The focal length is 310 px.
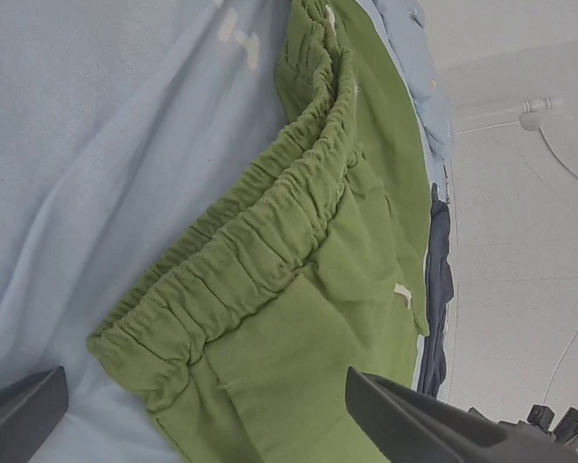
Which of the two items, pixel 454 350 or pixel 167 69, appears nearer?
pixel 167 69

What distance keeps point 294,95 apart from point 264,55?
0.029m

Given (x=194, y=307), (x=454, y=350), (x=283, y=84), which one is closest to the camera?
(x=194, y=307)

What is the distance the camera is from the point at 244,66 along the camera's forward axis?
0.464ft

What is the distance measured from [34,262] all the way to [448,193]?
4.474ft

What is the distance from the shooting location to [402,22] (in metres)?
0.589

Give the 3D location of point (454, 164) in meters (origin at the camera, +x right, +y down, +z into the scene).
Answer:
(0.709, -0.272, 1.261)

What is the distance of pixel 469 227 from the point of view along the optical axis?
1104 millimetres

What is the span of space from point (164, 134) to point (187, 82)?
0.027m

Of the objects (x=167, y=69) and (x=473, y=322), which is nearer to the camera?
(x=167, y=69)

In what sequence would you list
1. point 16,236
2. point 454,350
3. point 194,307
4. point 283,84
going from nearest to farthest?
point 16,236
point 194,307
point 283,84
point 454,350

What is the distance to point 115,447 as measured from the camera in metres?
0.074

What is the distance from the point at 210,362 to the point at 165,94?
96 mm

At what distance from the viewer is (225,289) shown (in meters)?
0.093

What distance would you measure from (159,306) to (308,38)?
15.5cm

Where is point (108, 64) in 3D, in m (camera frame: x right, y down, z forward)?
(-0.055, -0.055, 0.079)

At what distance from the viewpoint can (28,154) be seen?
0.193 ft

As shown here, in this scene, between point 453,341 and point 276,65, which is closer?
point 276,65

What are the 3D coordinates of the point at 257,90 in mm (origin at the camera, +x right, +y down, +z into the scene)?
(-14, -73, 151)

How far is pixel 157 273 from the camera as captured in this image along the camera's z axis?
3.65 inches

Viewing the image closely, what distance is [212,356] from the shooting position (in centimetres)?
9.6

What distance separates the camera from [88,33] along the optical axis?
0.238 feet

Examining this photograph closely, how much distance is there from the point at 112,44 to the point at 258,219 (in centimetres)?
7.7
